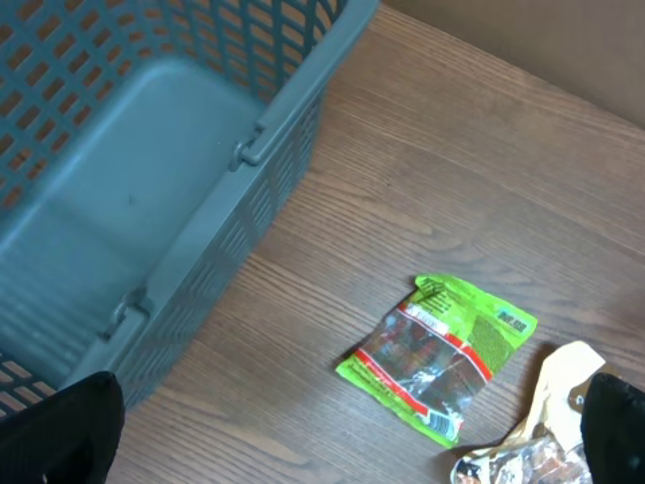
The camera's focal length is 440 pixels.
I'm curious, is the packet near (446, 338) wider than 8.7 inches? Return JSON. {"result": false}
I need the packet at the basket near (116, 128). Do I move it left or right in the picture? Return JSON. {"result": "left"}
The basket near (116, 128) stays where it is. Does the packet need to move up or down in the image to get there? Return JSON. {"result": "up"}
